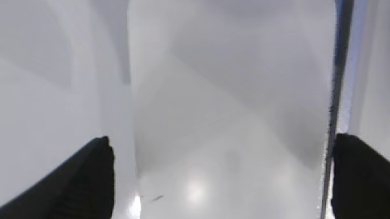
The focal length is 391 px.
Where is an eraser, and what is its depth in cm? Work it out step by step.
Location: (232, 45)
Endpoints: (134, 123), (328, 123)
Apparent size = 328 - 134 = 194 px
Real size ≈ 6.0 cm
Distance = focal length × real size / apparent size = 391 × 6.0 / 194 = 12.1 cm
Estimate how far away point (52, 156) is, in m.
0.163
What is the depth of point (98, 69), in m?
0.151
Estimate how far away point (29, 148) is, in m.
0.161
